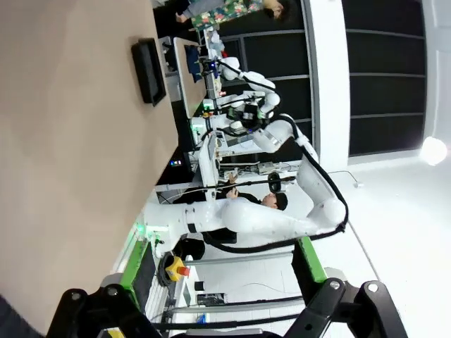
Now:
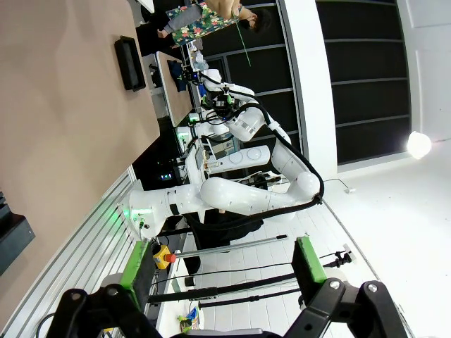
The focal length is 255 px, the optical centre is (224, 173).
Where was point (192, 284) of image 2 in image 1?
[202, 288]
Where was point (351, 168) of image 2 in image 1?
[362, 161]
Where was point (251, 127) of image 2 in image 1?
[276, 138]
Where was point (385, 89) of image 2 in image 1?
[403, 85]
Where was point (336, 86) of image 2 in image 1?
[354, 77]
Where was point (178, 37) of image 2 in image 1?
[198, 22]
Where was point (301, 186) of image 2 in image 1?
[327, 214]
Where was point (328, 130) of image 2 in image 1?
[342, 121]
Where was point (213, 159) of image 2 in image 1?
[224, 147]
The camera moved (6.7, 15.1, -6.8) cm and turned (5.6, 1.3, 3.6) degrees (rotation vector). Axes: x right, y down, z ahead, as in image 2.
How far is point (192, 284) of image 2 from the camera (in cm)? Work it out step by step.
Match in image 1: (202, 288)
Lens distortion: too large to triangulate
Depth ≈ 129.8 cm
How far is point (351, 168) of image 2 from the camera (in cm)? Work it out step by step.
Match in image 1: (362, 161)
Lens distortion: too large to triangulate
Depth ≈ 498.9 cm
